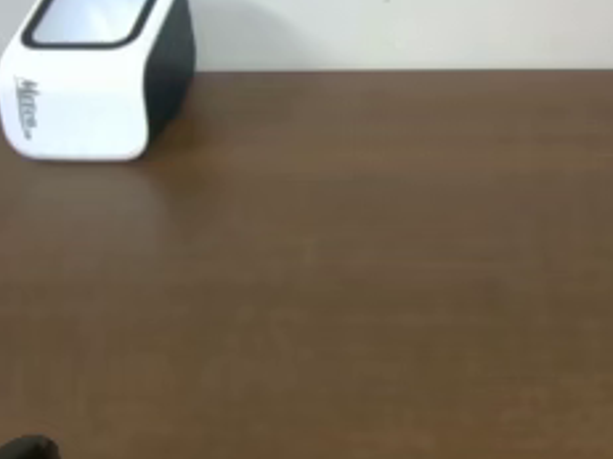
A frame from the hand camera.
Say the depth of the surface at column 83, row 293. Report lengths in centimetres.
43.9 cm
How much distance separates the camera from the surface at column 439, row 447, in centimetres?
32.4 cm
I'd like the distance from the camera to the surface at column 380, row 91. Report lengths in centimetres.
60.1 cm
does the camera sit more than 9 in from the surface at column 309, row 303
yes
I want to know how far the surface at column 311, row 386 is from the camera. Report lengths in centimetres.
36.2 cm
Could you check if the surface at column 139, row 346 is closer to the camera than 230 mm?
no
